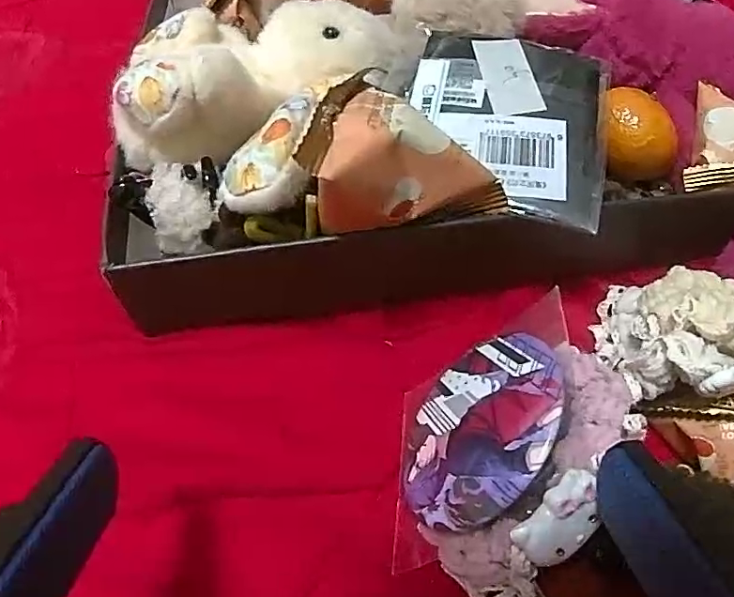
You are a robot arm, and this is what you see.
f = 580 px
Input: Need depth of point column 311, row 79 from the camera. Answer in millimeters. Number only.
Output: 179
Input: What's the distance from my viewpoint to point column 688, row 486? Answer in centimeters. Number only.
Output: 8.5
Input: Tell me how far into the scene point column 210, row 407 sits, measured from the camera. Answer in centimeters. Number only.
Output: 16.9
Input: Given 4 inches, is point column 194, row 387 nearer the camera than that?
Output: no
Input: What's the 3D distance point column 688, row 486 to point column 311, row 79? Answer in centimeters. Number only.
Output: 16.0
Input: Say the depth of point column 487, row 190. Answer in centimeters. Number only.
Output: 16.1
